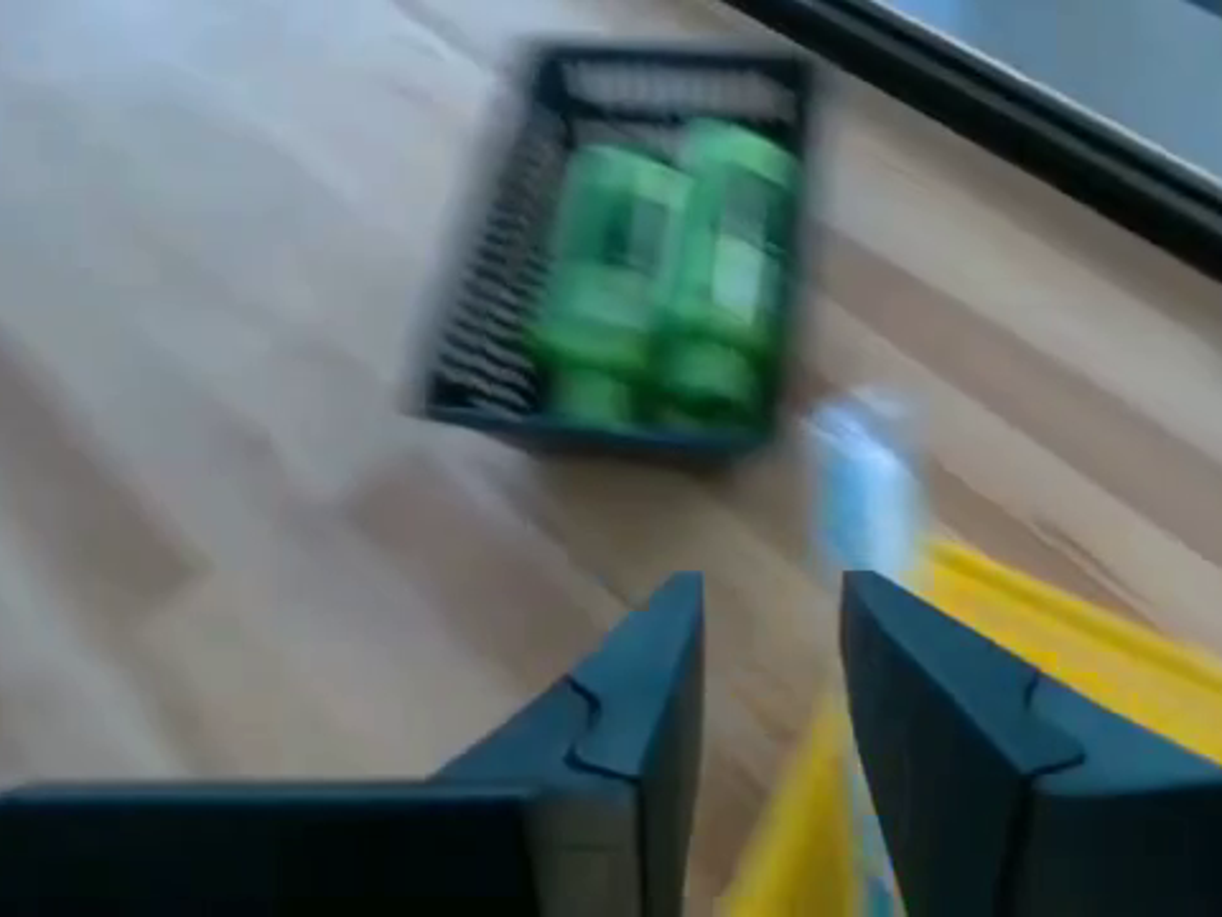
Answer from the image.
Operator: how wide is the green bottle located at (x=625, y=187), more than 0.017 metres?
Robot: yes
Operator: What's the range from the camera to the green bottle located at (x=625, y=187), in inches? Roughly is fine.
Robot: 11 inches
